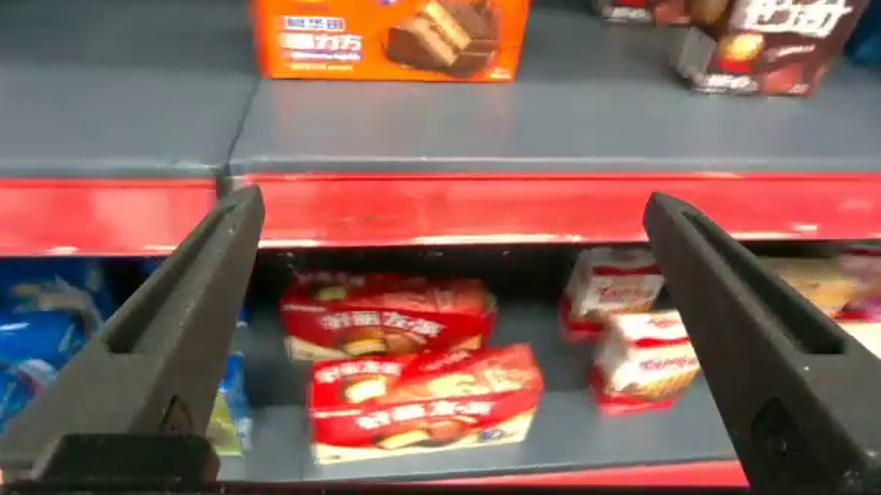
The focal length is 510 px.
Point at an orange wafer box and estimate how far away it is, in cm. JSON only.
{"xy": [393, 8], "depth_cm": 33.5}
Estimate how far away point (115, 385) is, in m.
0.072
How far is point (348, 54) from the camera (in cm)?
35.1
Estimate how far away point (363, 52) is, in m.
0.352
